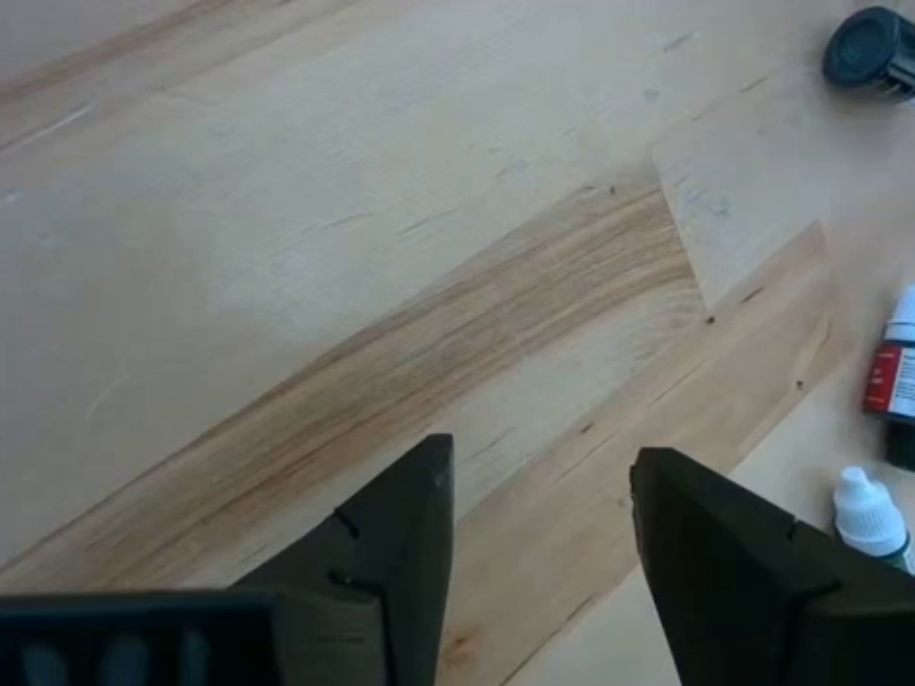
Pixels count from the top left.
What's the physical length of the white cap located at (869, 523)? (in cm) 2.6 cm.
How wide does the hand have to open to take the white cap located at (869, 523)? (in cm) 1.7 cm.
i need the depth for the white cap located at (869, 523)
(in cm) 17.9 cm.
